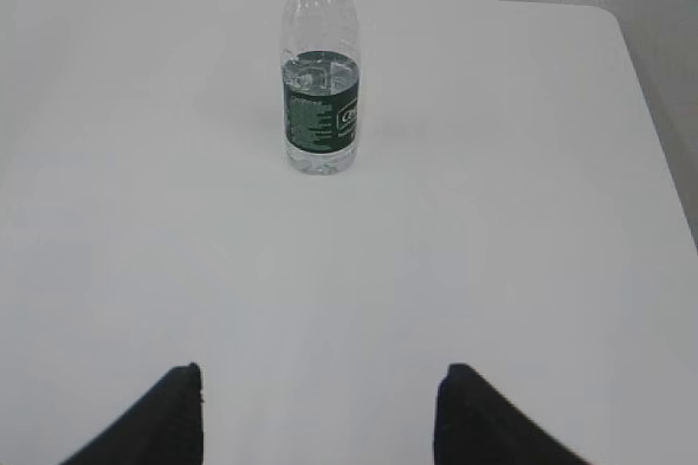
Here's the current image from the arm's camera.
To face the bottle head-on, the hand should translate 0.4 inches right and 0.4 inches up.
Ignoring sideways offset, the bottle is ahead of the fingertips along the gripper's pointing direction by 13.2 inches.
